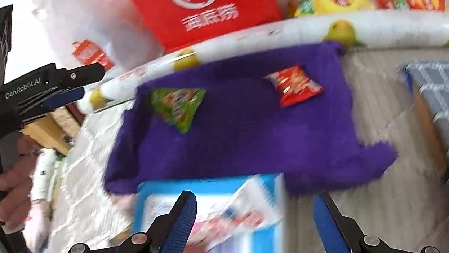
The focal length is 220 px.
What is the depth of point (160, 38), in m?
0.361
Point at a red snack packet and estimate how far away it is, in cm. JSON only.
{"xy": [297, 87], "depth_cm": 28.3}
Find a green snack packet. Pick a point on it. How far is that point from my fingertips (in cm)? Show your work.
Where the fingertips would meet: pixel (256, 199), depth ≈ 12.9 cm
Green snack packet: pixel (174, 105), depth ≈ 31.0 cm
Forward = object depth − fingertip depth = 31.0 − 12.9 = 18.1 cm
Right of the fingertips ≈ -11.8 cm
Down from the fingertips ≈ -8.5 cm
Total distance = √(forward² + right² + down²) = √(18.1² + (-11.8)² + (-8.5)²) = 23.2 cm
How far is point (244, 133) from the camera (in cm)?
28.7
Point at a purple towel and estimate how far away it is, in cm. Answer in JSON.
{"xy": [241, 132], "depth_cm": 28.8}
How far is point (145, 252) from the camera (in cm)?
6.5
